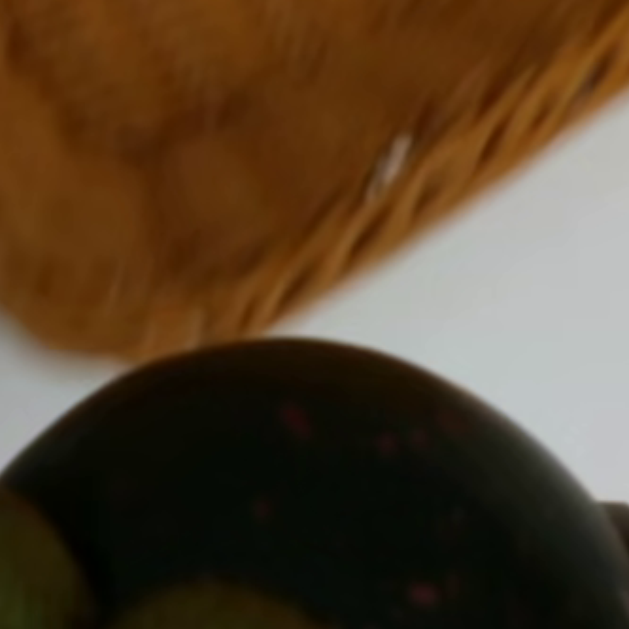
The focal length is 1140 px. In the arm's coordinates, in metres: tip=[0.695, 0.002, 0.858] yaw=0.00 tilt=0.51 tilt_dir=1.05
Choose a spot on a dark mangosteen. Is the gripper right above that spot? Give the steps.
Dark mangosteen: pixel (356, 514)
Spot straight below the gripper: (271, 544)
Gap right in the picture ≈ -0.007 m (as if seen from straight overhead; perspective puts the point's pixel right of the landing spot)
Gap up in the picture ≈ 0.011 m
Picture right, in the arm's axes = (cos(yaw), sin(yaw)) = (cos(0.00), sin(0.00)) = (1.000, 0.000)
Picture up, in the arm's axes = (-sin(yaw), cos(yaw)) = (0.000, 1.000)
Move = gap right * picture right + gap up * picture up = -0.007 * (1.000, 0.000) + 0.011 * (0.000, 1.000) = (-0.007, 0.011) m
Target = tip + move = (0.695, 0.002) + (-0.007, 0.011) = (0.688, 0.013) m
Length of the move = sqrt((-0.007)^2 + 0.011^2) = 0.013 m
Lined up (within 0.02 m)? 0.013 < 0.02, so yes
